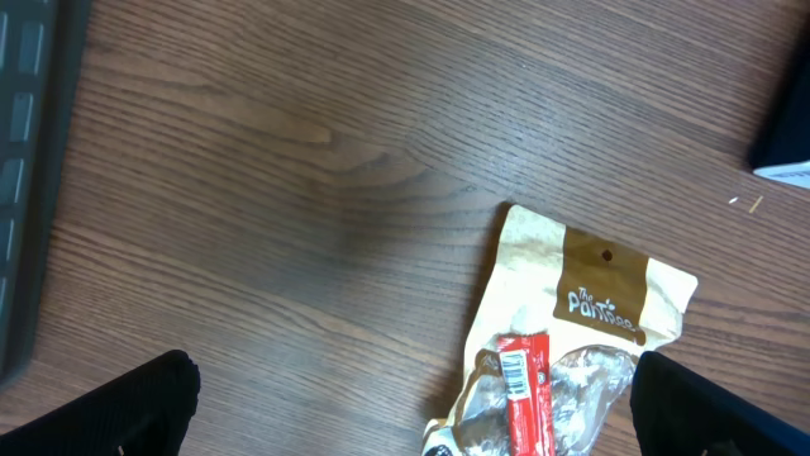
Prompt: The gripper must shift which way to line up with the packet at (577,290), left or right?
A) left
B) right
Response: B) right

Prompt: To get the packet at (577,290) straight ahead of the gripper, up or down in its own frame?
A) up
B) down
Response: B) down

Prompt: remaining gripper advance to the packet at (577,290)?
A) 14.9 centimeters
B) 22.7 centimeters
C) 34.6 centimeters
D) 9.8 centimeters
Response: A) 14.9 centimeters

